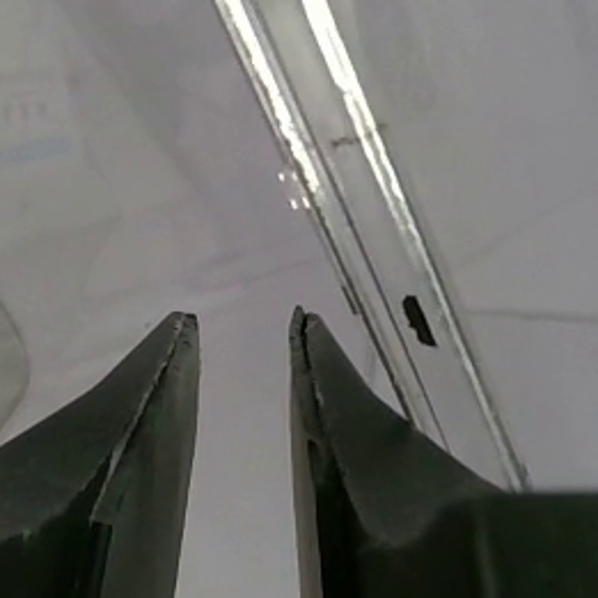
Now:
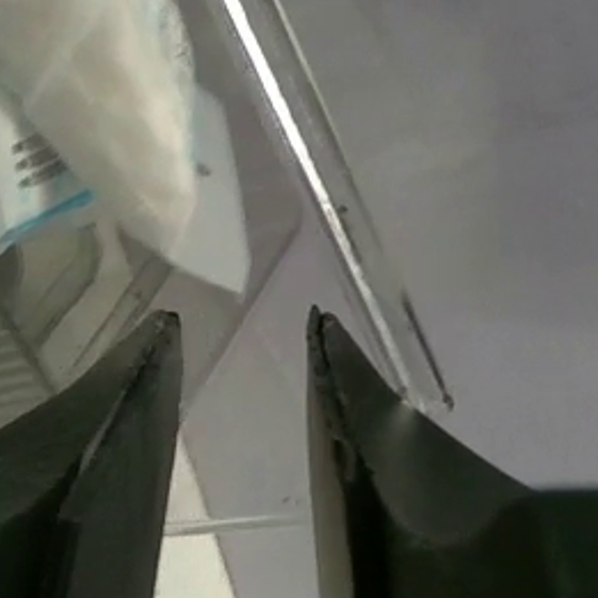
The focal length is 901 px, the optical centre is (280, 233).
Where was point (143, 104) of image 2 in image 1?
out of view
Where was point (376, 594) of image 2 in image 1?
on the gripper
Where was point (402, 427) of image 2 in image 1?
on the gripper
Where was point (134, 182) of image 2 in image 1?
out of view
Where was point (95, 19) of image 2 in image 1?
out of view
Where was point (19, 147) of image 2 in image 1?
out of view
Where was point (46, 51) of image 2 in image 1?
out of view
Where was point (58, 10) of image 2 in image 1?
out of view
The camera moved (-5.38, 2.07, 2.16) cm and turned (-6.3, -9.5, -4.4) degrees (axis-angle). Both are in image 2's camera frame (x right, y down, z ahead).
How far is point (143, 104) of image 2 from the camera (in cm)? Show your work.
Same point in image 1: out of view, so can't triangulate
Depth ≈ 25.6 cm
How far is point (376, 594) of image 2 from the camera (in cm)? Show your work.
Same point in image 1: it moves with the camera, so can't triangulate
Depth ≈ 5.0 cm
